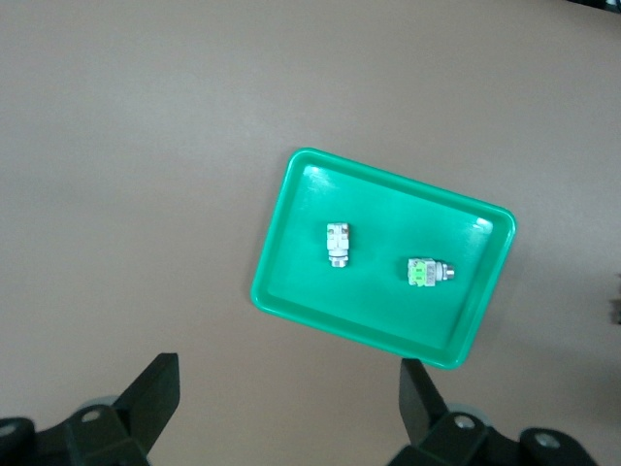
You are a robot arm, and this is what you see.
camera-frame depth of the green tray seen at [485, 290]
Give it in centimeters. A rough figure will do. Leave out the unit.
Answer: 54
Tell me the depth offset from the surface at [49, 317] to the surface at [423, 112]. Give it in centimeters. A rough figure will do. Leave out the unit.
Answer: -8
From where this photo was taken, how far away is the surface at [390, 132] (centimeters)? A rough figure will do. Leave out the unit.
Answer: 54
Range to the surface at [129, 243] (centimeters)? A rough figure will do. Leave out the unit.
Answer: 59
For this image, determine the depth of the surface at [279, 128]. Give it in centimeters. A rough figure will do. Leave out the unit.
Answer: 55
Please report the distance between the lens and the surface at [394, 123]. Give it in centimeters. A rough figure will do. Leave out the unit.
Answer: 54
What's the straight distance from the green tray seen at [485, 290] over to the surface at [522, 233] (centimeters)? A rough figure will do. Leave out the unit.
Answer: 10
